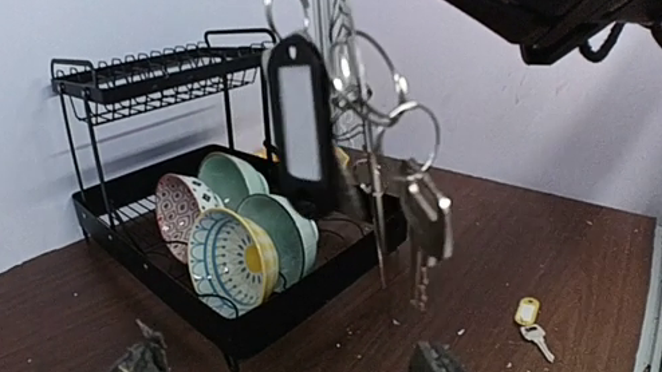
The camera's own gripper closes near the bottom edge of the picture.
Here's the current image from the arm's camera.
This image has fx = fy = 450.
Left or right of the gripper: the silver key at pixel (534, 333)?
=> Right.
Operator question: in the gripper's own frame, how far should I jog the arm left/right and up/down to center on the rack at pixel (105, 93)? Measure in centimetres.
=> 18.8cm left / 5.6cm down.
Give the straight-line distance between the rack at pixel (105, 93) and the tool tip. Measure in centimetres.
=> Approximately 39.8cm.
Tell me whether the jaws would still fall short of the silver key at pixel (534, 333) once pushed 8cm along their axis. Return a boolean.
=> True
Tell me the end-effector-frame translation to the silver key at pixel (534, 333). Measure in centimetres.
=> 24.6cm right / 25.0cm down / 19.7cm forward.
